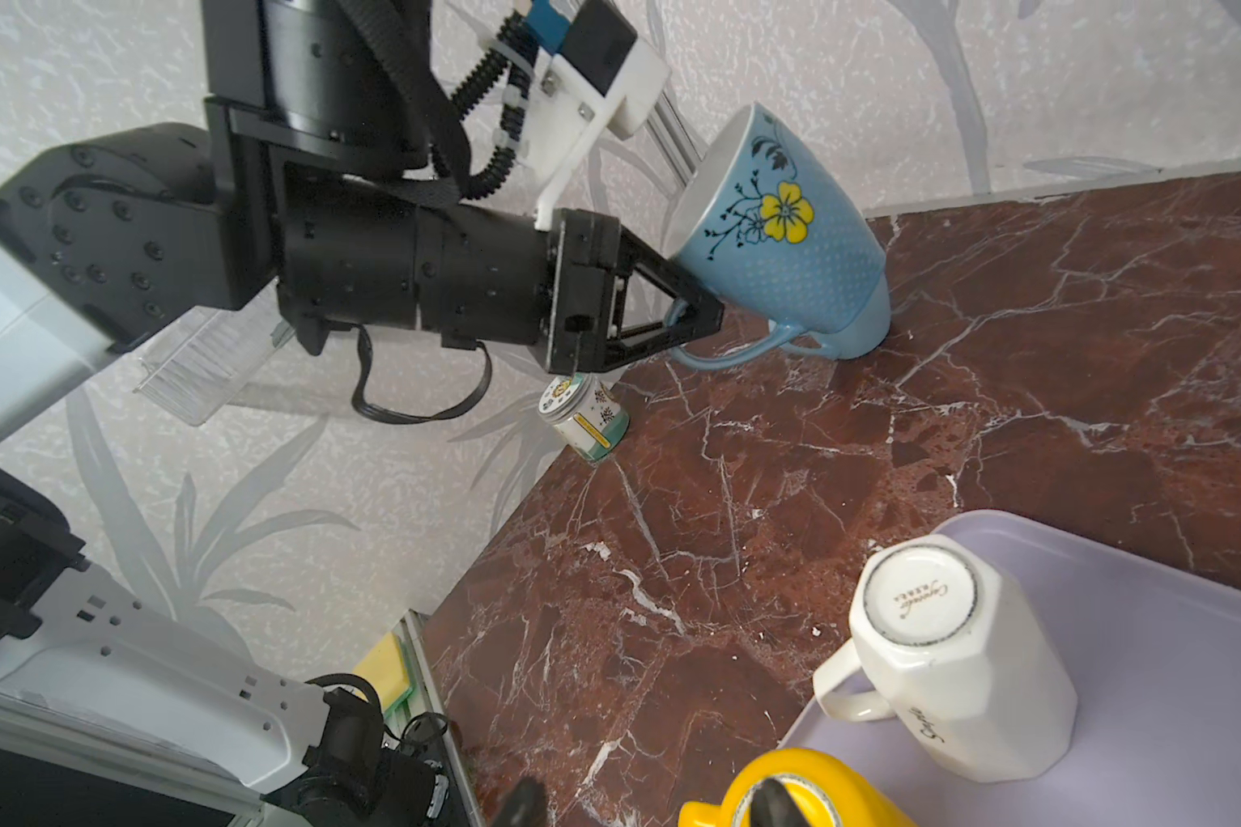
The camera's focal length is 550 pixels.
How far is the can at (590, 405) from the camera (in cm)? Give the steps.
Real span ≈ 8.0 cm
Edge pixels: (562, 436), (608, 388)
Span in the image = √((608 − 562)² + (436 − 388)²) = 66 px
Depth = focal length × real span / span in the image = 550 × 8.0 / 66 = 66.7 cm
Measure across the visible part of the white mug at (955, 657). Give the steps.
Real span ≈ 11.8 cm
Edge pixels: (850, 609), (1074, 713)
Span in the image = √((1074 − 850)² + (713 − 609)²) = 247 px
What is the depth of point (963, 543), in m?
0.350
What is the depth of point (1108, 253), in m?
0.406
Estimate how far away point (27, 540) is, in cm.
31.6
